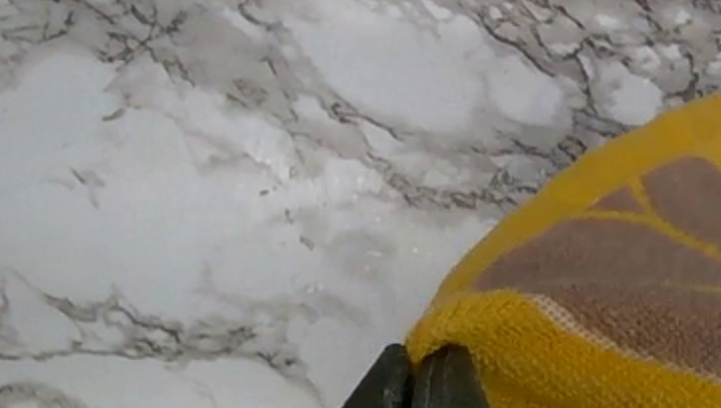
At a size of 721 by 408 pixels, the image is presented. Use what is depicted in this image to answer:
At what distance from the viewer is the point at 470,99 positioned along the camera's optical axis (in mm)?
351

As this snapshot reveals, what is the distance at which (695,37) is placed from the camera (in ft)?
1.14

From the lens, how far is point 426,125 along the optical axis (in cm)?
35.2

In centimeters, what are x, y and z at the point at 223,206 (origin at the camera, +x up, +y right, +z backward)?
(-0.1, -5.3, -35.5)

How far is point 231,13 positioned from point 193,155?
5.9 centimetres

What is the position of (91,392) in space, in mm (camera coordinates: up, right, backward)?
(-75, -105, -353)

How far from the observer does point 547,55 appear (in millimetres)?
350

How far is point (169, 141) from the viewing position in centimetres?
35.8

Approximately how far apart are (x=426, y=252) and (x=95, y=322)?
134 mm

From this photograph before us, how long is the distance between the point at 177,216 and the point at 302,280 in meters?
0.06

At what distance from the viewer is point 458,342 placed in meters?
0.14

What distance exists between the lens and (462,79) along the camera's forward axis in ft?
1.15

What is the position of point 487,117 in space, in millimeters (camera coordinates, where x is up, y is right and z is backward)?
(35, 52, -350)

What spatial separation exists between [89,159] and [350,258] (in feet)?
0.36

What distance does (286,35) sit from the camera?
0.36 meters

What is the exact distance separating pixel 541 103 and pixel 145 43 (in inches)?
6.27

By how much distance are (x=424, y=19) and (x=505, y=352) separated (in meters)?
0.24

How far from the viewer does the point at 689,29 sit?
347mm
